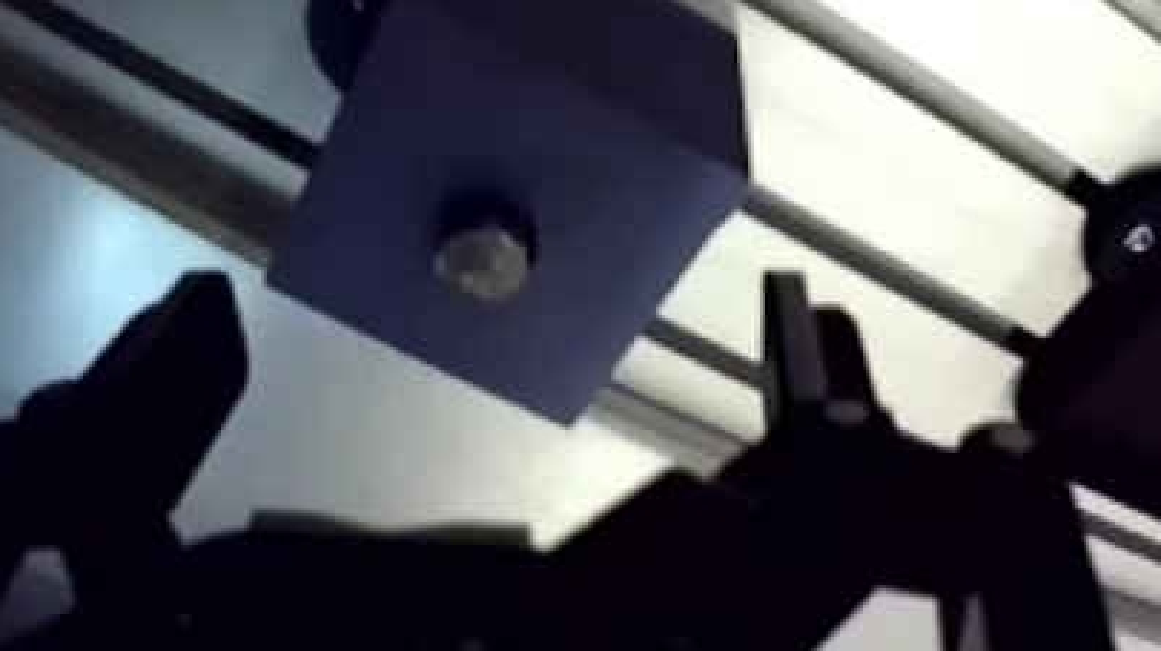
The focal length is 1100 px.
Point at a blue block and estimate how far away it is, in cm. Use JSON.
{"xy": [546, 90], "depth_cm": 19.8}
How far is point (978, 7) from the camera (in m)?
0.26
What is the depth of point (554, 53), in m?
0.20
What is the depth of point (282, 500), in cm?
33.4
